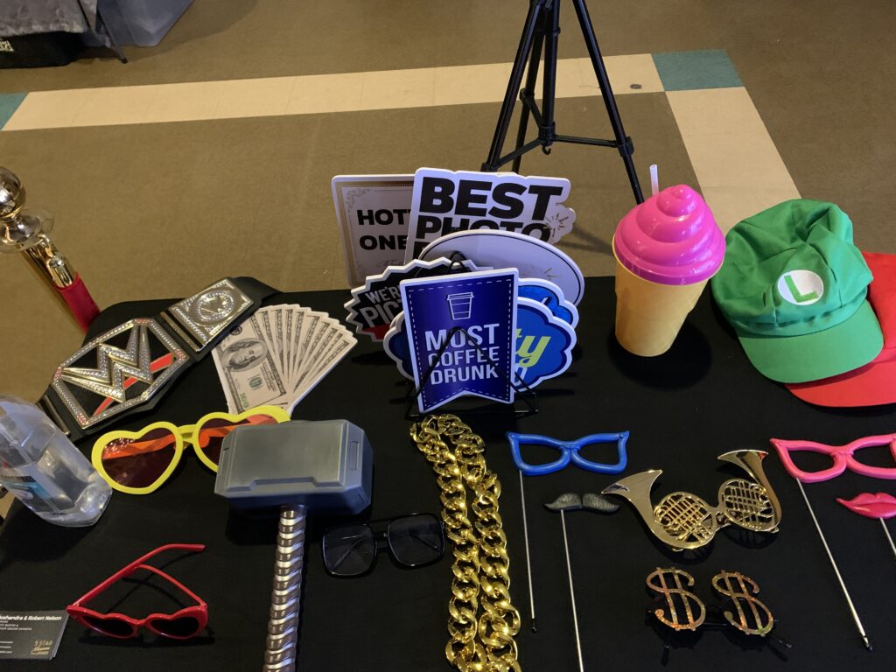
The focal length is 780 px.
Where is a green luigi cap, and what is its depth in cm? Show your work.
Pixel: (797, 292)
Edges: (769, 208), (828, 376)
Span in pixels = sqrt((828 - 769)^2 + (376 - 208)^2) = 178 px
Physical span: about 24.3 cm
Distance = focal length * physical span / span in pixels = 780 * 24.3 / 178 = 106.5 cm
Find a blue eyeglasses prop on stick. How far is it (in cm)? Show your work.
Pixel: (556, 465)
Edges: (531, 627), (591, 434)
Span in pixels = sqrt((591 - 531)^2 + (627 - 434)^2) = 202 px
Physical span: about 26.5 cm
Distance = focal length * physical span / span in pixels = 780 * 26.5 / 202 = 102.3 cm
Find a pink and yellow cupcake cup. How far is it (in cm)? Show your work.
Pixel: (663, 267)
Edges: (636, 353), (688, 186)
Span in pixels = sqrt((688 - 636)^2 + (353 - 186)^2) = 175 px
Physical span: about 21.5 cm
Distance = focal length * physical span / span in pixels = 780 * 21.5 / 175 = 95.8 cm
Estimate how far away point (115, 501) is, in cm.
101.6
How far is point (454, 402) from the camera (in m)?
1.095
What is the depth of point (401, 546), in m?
0.957
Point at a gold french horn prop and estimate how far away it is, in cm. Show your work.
Pixel: (696, 513)
Edges: (603, 493), (777, 498)
Span in pixels = sqrt((777 - 603)^2 + (498 - 493)^2) = 174 px
Physical span: about 21.3 cm
Distance = focal length * physical span / span in pixels = 780 * 21.3 / 174 = 95.5 cm
